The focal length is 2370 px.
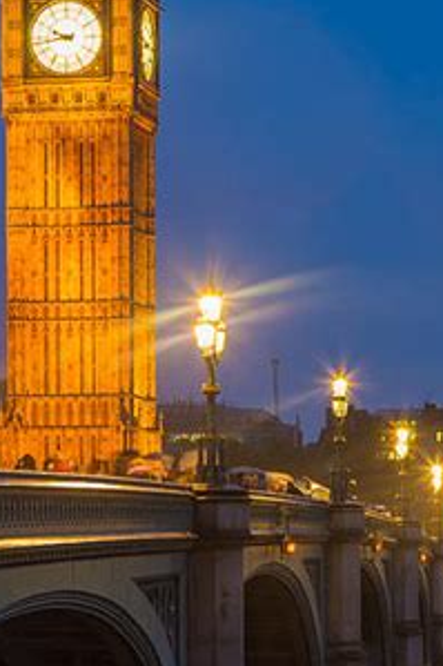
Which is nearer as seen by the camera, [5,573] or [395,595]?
[5,573]

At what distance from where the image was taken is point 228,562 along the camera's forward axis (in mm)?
38289

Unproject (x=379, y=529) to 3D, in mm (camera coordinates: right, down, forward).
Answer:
(4723, 5854, 70579)

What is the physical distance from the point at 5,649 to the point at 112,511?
141 inches

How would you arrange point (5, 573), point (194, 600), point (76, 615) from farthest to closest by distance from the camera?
point (194, 600) > point (76, 615) > point (5, 573)

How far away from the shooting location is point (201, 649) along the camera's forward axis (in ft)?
123

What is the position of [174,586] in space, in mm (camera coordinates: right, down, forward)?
(-728, 3950, 36758)

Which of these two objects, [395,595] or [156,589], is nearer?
[156,589]

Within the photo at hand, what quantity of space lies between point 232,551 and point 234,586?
59 centimetres

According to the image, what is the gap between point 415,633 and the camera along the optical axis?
77.4 m

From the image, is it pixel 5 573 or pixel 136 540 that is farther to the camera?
pixel 136 540

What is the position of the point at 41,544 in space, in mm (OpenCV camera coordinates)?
(-2001, 2346, 26235)

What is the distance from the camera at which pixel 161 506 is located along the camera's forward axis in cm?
3522

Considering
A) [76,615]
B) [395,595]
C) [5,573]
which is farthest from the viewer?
[395,595]

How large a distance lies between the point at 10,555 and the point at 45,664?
33.3 feet

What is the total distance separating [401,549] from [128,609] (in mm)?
44884

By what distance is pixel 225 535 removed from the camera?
37995 millimetres

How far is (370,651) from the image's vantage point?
253 ft

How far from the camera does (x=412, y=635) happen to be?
253 feet

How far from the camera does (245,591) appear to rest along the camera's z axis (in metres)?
51.6

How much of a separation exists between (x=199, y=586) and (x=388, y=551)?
3820 centimetres

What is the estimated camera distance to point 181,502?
36.8 m

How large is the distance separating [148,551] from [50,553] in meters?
6.91
